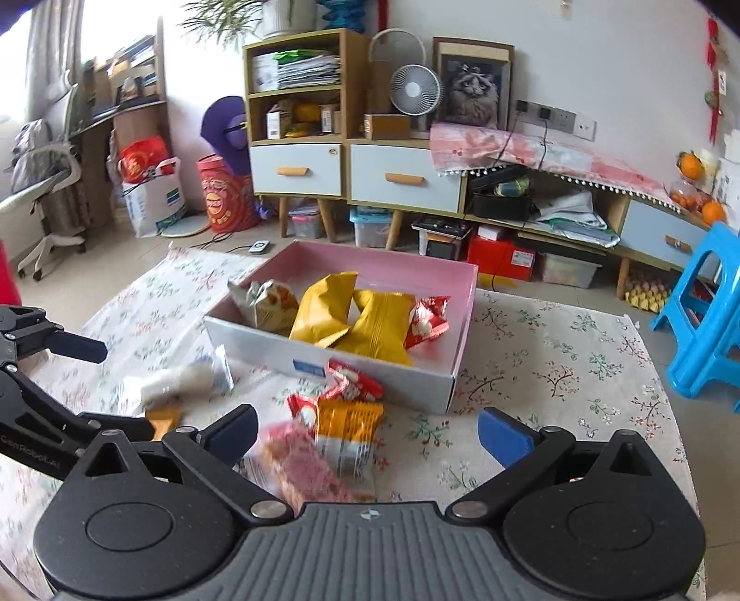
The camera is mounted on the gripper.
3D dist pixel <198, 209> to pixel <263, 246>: 73.1 centimeters
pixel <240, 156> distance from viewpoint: 119.1 centimeters
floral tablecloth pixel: <555, 361>
